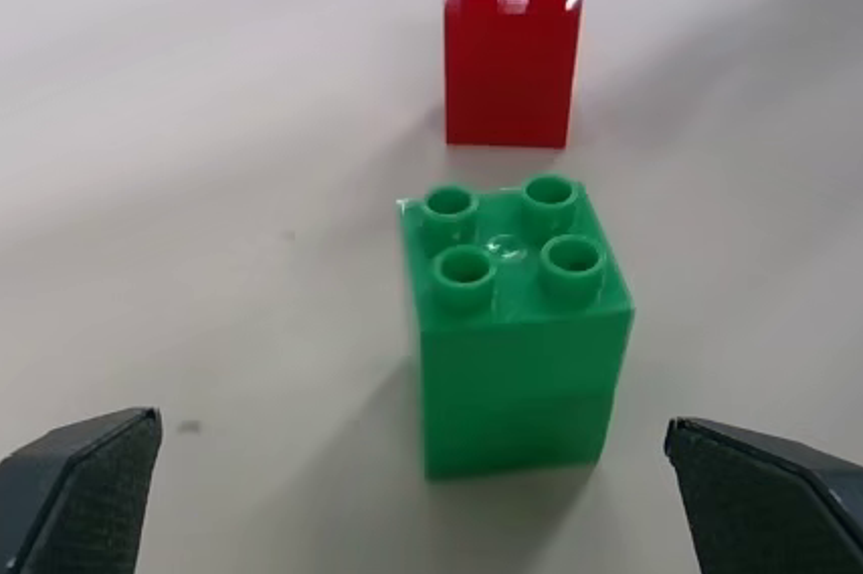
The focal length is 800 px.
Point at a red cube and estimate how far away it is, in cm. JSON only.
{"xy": [516, 37], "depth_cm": 18.5}
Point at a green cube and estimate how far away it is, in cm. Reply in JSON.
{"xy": [516, 328], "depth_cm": 11.8}
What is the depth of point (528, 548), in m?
0.13
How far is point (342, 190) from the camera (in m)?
0.20
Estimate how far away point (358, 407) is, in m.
0.15
